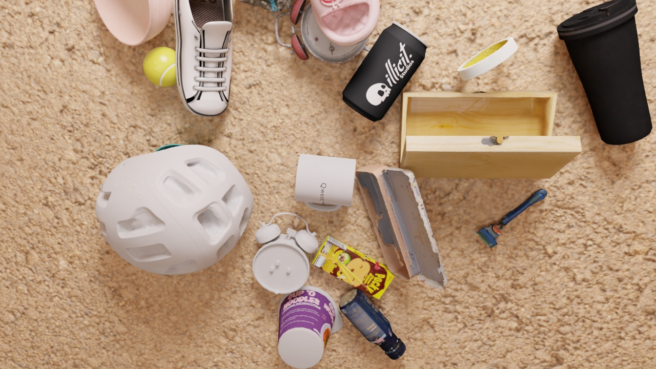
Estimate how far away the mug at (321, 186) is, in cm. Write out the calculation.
Endpoints: (295, 182), (354, 182)
Physical size ≈ 10.5 cm
Size in pixels = 354 - 295 = 59 px
Focal length ≈ 470 px
Depth = focal length × physical size / size in pixels = 470 × 10.5 / 59 = 83.6 cm
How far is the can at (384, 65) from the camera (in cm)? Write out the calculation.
Endpoints: (412, 32), (356, 111)
Physical size ≈ 15.7 cm
Size in pixels = √((412 - 356)² + (111 - 32)²) = 97 px
Depth = focal length × physical size / size in pixels = 470 × 15.7 / 97 = 76.1 cm
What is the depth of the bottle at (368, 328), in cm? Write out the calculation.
Endpoints: (344, 293), (401, 356)
Physical size ≈ 16.5 cm
Size in pixels = √((401 - 344)² + (356 - 293)²) = 85 px
Depth = focal length × physical size / size in pixels = 470 × 16.5 / 85 = 91.2 cm
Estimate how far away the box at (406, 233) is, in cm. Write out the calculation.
Endpoints: (384, 165), (423, 282)
Physical size ≈ 21.2 cm
Size in pixels = √((423 - 384)² + (282 - 165)²) = 123 px
Depth = focal length × physical size / size in pixels = 470 × 21.2 / 123 = 81.0 cm
